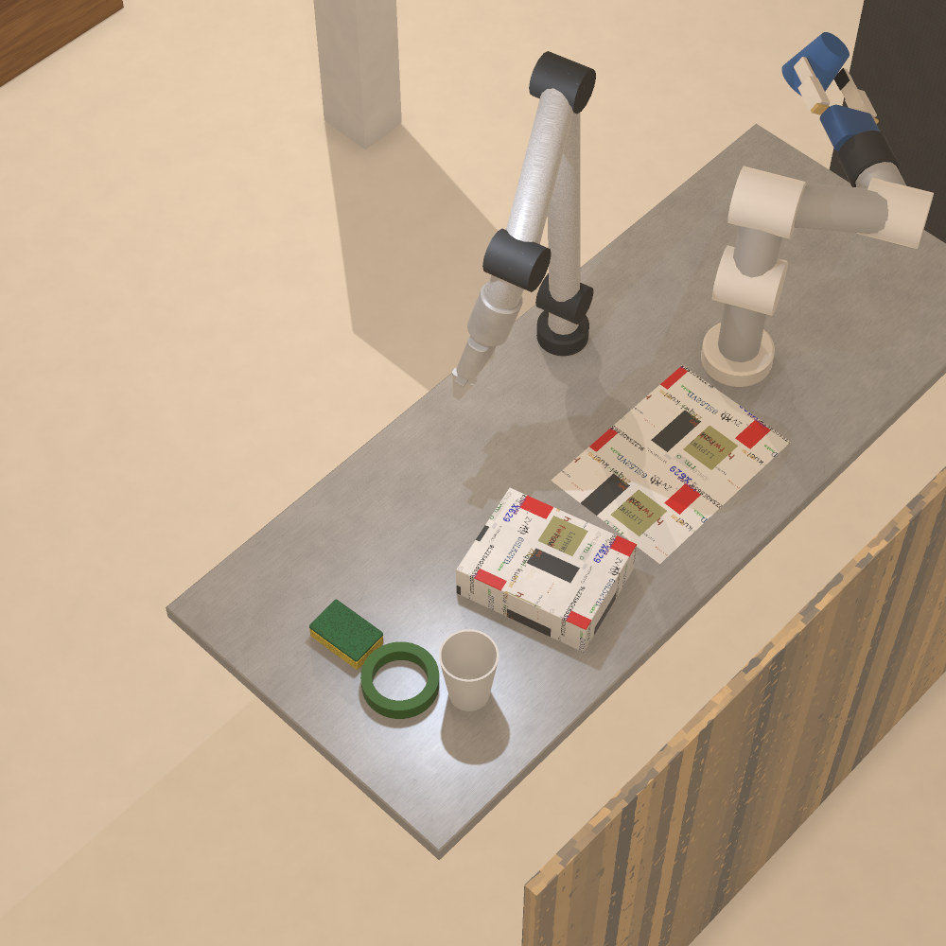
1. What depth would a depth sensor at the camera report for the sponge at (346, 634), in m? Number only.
2.71
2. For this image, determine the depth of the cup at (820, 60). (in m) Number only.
2.95
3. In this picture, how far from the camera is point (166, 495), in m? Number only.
3.74
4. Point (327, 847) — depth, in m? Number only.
3.33
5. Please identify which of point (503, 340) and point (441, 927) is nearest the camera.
point (503, 340)
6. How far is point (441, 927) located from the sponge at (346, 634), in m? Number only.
0.76
